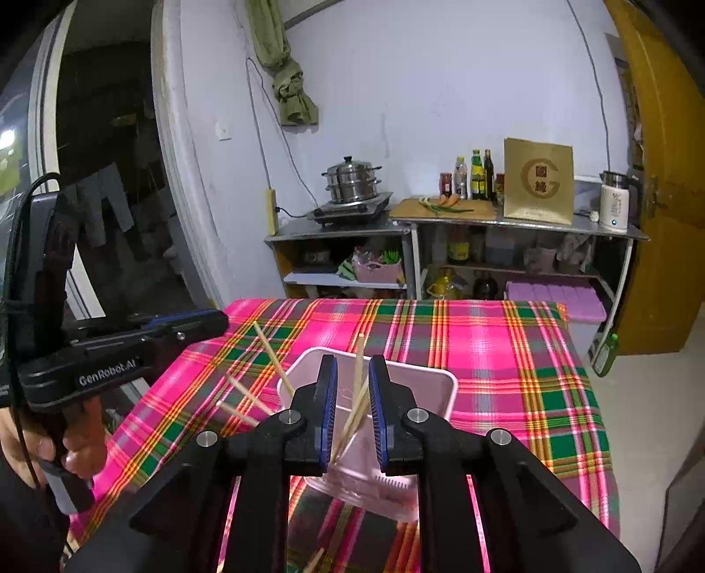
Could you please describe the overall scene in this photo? A room with white walls has a table in the foreground covered by a bright plaid cloth, with a pale plastic basket and several thin sticks on it. Black gripper jaws reach in from the bottom edge, and a hand holds another gripper device on the left. Behind the table, counters hold a metal pot, bottles, a paper bag and a kettle.
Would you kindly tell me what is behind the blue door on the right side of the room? The door is yellowish-brown, not blue, and what's behind it can't be seen.
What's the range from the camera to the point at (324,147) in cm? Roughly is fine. 146
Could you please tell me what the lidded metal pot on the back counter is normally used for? Cooking or steaming food.
